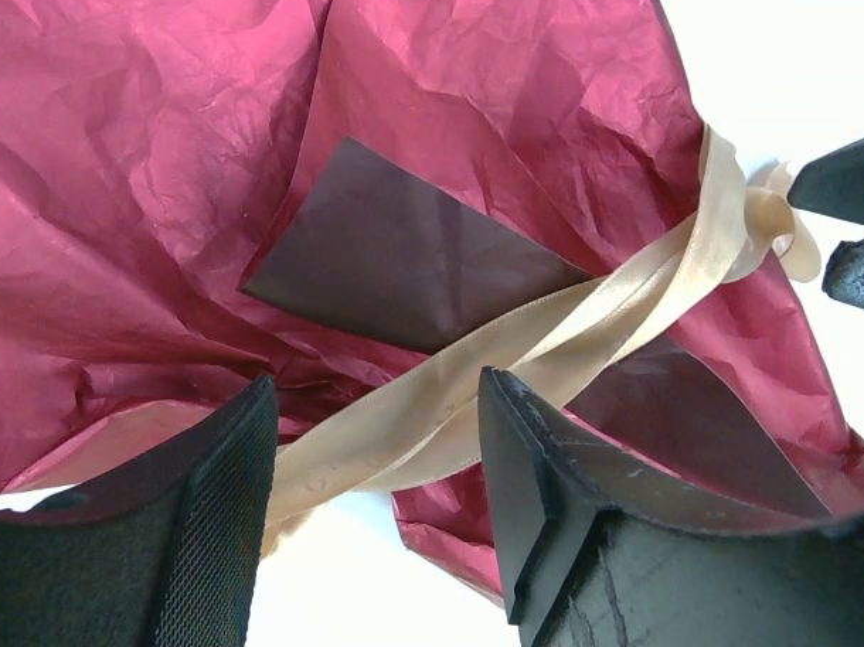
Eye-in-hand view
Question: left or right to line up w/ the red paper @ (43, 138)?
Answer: Left.

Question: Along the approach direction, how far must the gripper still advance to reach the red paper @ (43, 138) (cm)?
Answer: About 4.2 cm.

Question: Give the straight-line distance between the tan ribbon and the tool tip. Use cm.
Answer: About 2.3 cm.

